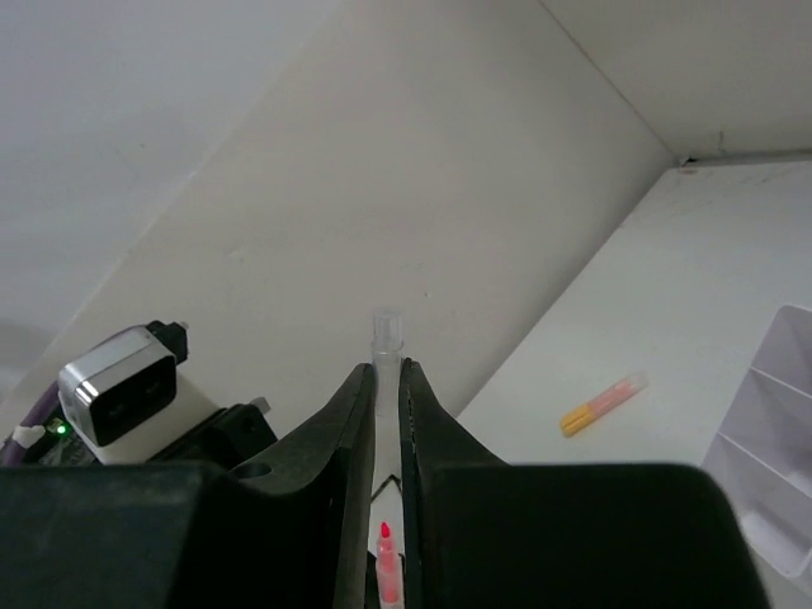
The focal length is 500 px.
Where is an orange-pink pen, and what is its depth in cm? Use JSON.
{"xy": [605, 402], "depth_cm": 59.4}
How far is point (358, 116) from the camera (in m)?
0.73
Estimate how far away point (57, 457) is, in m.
0.26
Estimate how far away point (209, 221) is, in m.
0.71
